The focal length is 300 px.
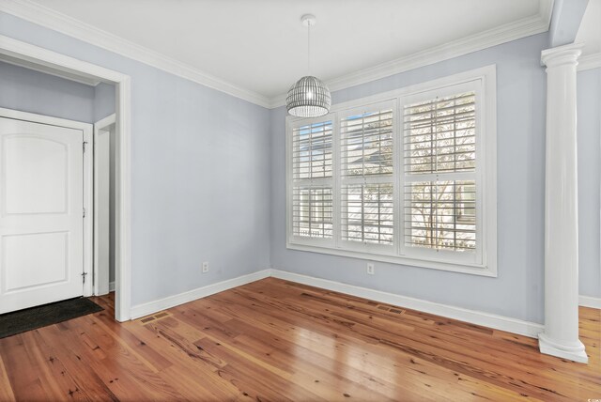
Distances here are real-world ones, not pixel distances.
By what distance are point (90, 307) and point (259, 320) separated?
1.97 meters

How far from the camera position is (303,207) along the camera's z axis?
4184mm

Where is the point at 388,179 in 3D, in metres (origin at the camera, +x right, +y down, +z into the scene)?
(0.98, -0.24, 3.36)

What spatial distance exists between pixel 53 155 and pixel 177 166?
1472 mm

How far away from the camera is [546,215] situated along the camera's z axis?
7.80 feet

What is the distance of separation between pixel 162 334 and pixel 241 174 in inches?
87.2

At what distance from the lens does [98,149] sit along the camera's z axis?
3785 millimetres

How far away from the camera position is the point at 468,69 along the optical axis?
113 inches

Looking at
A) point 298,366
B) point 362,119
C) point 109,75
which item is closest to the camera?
point 298,366

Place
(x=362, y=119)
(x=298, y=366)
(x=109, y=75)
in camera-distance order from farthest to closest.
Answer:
1. (x=362, y=119)
2. (x=109, y=75)
3. (x=298, y=366)

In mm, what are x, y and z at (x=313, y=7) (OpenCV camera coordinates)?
(100, -1519, 2361)

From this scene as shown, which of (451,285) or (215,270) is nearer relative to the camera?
(451,285)

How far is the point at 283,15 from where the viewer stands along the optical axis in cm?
246

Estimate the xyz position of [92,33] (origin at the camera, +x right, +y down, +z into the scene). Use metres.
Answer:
(-1.85, -1.49, 2.67)

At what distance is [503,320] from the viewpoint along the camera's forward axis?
2.66 m

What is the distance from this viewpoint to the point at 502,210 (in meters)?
2.69

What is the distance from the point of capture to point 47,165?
11.2ft

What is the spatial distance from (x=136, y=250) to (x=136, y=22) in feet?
6.87

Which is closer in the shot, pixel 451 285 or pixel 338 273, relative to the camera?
pixel 451 285

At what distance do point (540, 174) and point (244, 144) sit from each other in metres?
3.31

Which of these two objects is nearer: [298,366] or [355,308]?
[298,366]

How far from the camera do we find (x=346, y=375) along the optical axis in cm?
204

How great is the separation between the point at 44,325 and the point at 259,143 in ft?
10.3
